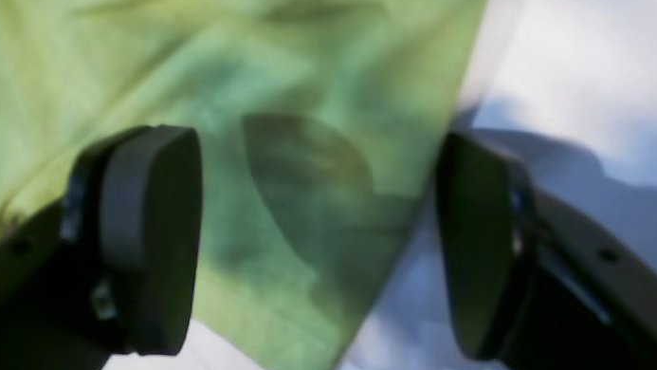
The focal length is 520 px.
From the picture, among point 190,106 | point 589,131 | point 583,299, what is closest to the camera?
point 583,299

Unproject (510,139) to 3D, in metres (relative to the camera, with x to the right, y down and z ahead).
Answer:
(0.038, -0.009, 0.110)

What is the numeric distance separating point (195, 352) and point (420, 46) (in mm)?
141

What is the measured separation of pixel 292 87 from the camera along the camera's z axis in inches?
4.93

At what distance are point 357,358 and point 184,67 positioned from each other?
96 millimetres

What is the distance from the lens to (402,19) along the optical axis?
107 mm

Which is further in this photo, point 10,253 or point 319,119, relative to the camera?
point 319,119

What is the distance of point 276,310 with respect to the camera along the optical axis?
156mm

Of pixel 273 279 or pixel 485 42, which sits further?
pixel 273 279

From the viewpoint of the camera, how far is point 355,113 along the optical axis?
120mm

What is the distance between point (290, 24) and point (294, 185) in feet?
0.13

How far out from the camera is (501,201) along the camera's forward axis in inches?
3.21

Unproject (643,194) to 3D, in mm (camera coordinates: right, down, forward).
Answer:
(61, 2, 103)

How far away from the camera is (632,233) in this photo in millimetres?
106

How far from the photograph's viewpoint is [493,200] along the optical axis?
85 millimetres

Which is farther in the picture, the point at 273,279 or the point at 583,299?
the point at 273,279

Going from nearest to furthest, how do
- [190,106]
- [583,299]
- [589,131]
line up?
1. [583,299]
2. [589,131]
3. [190,106]

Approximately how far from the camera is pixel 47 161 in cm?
15.6

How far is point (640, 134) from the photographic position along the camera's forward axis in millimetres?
99

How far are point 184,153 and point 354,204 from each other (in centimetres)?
4.7

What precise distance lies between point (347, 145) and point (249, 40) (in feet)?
0.11

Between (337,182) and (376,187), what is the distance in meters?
0.01

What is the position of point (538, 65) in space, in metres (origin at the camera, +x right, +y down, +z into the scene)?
(0.040, -0.023, 0.103)
